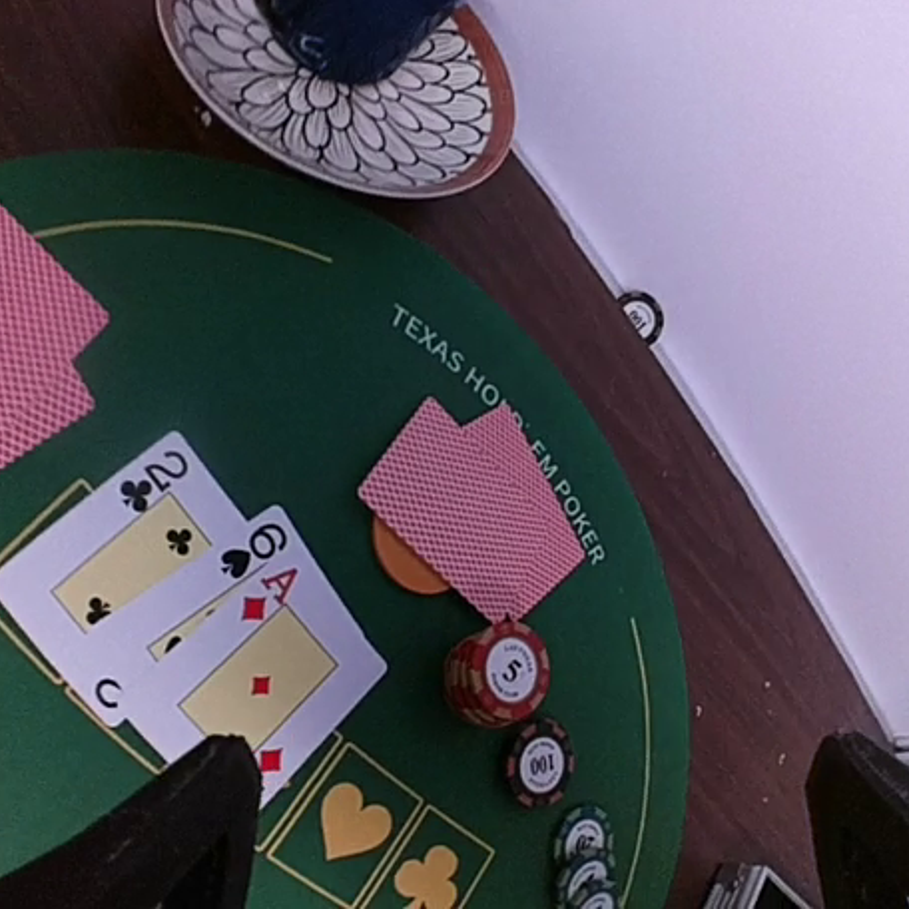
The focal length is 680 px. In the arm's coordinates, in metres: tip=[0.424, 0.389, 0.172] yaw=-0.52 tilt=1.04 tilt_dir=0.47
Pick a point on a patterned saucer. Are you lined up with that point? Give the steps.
Patterned saucer: pixel (423, 132)
Going straight down, the gripper lands at: (219, 720)
Offset right in the picture ≈ 0.058 m
Offset up in the picture ≈ 0.290 m
Picture right, in the arm's axes = (cos(yaw), sin(yaw)) = (cos(-0.52), sin(-0.52)) = (0.868, -0.497)
Picture up, in the arm's axes = (-sin(yaw), cos(yaw)) = (0.497, 0.868)
Move = offset right * picture right + offset up * picture up = 0.058 * (0.868, -0.497) + 0.290 * (0.497, 0.868) = (0.194, 0.223) m
New position = tip + move = (0.424, 0.389) + (0.194, 0.223) = (0.618, 0.612) m
Distance to move = sqrt(0.194^2 + 0.223^2) = 0.296 m
Lined up (within 0.02 m)? 0.296 >= 0.02, so no
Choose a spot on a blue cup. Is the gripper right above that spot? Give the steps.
Blue cup: pixel (351, 12)
Going straight down, the gripper lands at: (219, 720)
Offset right in the picture ≈ -0.014 m, ignoring height (the point only appears right of the landing spot because of the viewpoint)
Offset up in the picture ≈ 0.288 m
Picture right, in the arm's axes = (cos(yaw), sin(yaw)) = (cos(-0.52), sin(-0.52)) = (0.868, -0.497)
Picture up, in the arm's axes = (-sin(yaw), cos(yaw)) = (0.497, 0.868)
Move = offset right * picture right + offset up * picture up = -0.014 * (0.868, -0.497) + 0.288 * (0.497, 0.868) = (0.131, 0.257) m
New position = tip + move = (0.424, 0.389) + (0.131, 0.257) = (0.555, 0.646) m
Distance to move = sqrt(0.131^2 + 0.257^2) = 0.288 m
Lined up (within 0.02 m)? 0.288 >= 0.02, so no
